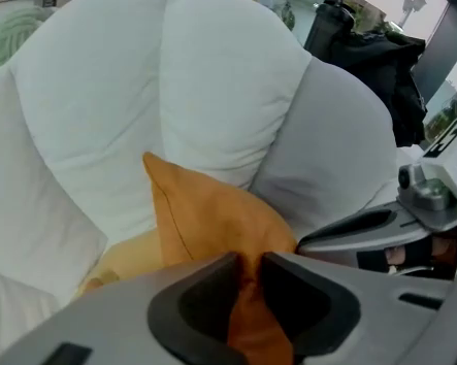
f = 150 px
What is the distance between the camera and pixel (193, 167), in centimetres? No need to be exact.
Looks like 22 centimetres.
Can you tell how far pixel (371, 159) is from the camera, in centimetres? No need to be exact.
Looks like 18 centimetres.
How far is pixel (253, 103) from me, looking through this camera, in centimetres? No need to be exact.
19 centimetres, roughly.
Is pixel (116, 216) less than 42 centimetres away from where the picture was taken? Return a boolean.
true
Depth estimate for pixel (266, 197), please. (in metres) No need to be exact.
Roughly 0.24 metres.
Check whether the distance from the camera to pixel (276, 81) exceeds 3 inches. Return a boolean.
true
